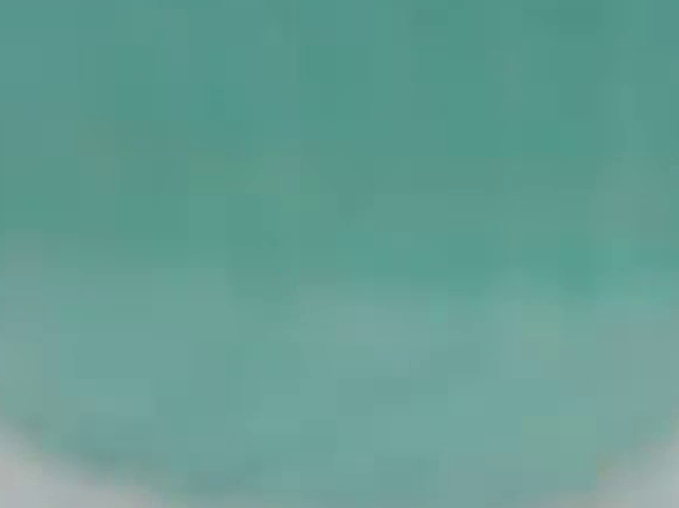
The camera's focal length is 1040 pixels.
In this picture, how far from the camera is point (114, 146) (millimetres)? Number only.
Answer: 148
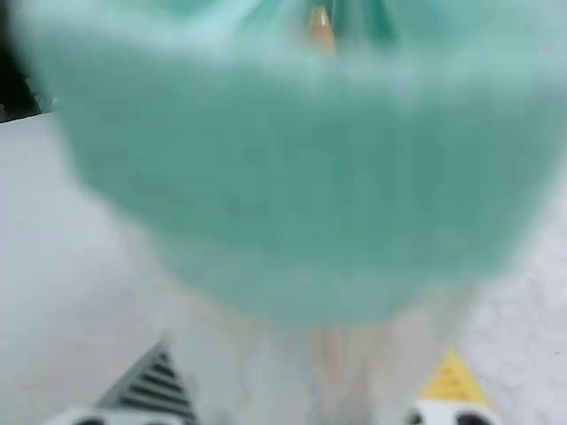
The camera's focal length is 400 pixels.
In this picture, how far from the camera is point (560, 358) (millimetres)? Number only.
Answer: 225
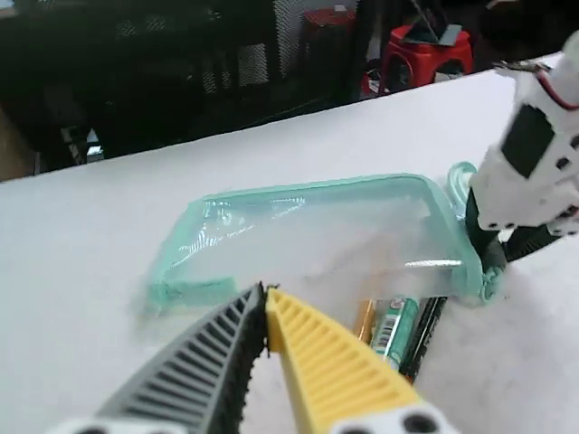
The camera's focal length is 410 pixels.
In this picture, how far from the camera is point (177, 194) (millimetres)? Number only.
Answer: 397
